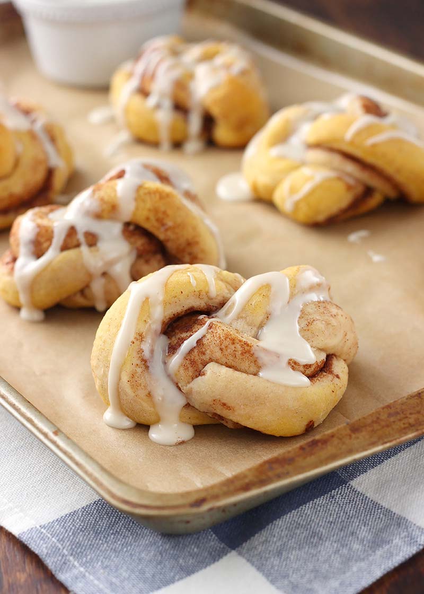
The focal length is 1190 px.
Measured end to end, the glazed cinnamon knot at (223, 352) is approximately 9.5 cm.
